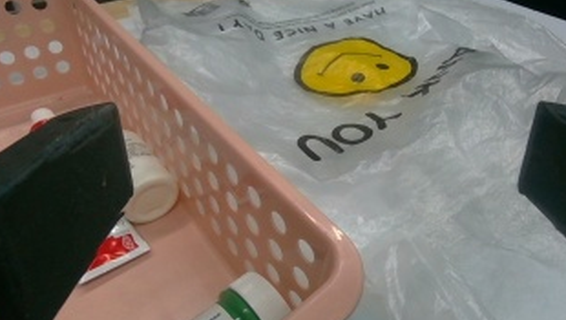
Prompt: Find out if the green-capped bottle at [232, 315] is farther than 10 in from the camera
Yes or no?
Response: No.

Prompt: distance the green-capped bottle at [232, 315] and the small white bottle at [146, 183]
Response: The distance separating the green-capped bottle at [232, 315] and the small white bottle at [146, 183] is roughly 3.5 in.

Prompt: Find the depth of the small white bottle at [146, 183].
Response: The picture puts the small white bottle at [146, 183] at a depth of 8.1 in.

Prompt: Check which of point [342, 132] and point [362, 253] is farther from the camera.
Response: Between point [342, 132] and point [362, 253], the greater distance from the camera belongs to point [342, 132].

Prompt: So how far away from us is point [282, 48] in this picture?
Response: From where the picture was taken, point [282, 48] is about 14.5 in away.

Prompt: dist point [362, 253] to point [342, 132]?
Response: The segment joining point [362, 253] and point [342, 132] has a length of 4.0 in.

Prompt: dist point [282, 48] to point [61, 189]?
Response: Measured point to point, point [282, 48] and point [61, 189] are 12.8 in apart.

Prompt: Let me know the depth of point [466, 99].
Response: Judging by eye, point [466, 99] is 12.7 in from the camera.

